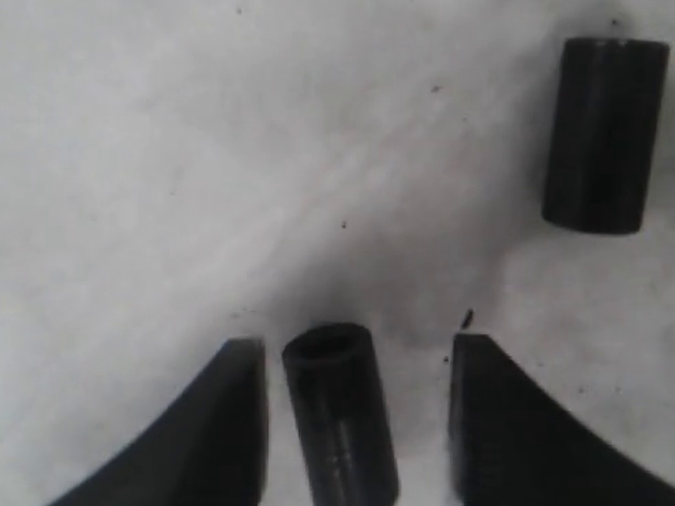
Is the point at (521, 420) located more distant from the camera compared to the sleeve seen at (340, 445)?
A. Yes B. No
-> B
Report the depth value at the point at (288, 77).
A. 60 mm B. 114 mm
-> B
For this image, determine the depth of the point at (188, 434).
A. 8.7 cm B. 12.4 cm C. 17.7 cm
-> A
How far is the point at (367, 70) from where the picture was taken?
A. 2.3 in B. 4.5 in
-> B
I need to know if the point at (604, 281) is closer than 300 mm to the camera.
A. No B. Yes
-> B
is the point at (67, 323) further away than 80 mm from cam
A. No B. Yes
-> B
